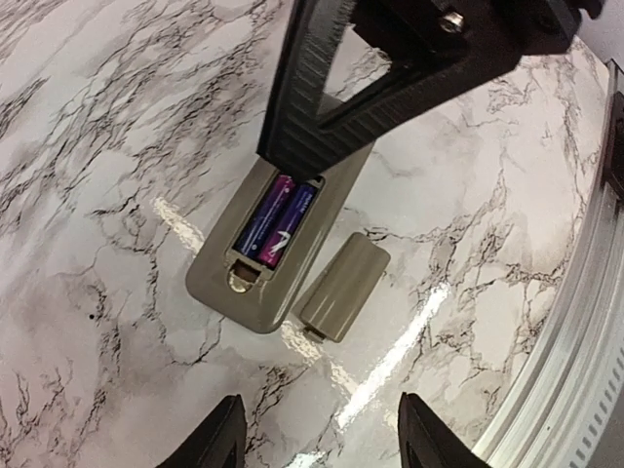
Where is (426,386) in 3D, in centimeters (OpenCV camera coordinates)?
(5.8, 7.8, 15.9)

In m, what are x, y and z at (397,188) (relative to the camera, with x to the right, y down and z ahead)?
(0.046, -0.030, 0.186)

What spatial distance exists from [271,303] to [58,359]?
0.409ft

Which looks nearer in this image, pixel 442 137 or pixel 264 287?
pixel 264 287

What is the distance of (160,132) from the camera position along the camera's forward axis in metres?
0.172

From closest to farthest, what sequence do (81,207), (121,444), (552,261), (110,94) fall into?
(121,444)
(81,207)
(110,94)
(552,261)

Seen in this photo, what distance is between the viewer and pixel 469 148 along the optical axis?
0.672 feet

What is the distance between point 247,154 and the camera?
0.580 ft

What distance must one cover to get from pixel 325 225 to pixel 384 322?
5.9 cm

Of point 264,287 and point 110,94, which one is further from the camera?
point 110,94

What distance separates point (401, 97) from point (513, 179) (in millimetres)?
167

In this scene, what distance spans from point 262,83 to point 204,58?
4.8cm

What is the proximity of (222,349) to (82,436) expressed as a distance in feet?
0.319

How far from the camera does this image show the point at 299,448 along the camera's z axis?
0.463 feet

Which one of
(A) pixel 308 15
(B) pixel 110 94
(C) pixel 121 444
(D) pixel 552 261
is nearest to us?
(A) pixel 308 15

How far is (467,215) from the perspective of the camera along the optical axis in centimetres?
19.0

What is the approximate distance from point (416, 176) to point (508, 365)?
13.0 cm

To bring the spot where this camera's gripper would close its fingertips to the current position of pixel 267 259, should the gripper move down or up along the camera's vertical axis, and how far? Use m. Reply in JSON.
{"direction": "up", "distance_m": 0.045}

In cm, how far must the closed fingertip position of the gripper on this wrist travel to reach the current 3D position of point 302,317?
6.3

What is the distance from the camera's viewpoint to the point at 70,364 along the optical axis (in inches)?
5.17

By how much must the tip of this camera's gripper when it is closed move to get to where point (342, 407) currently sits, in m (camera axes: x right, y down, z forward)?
(0.011, 0.030, 0.057)

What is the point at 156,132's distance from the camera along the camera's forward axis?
0.172 metres

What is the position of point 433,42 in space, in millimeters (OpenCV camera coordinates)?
(35, -59, 82)

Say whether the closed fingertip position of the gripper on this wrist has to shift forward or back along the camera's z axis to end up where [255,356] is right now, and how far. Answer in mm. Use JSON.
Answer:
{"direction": "forward", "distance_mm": 57}

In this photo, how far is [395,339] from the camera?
163 millimetres

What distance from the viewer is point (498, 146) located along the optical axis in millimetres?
211

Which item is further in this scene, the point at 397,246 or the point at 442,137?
the point at 442,137
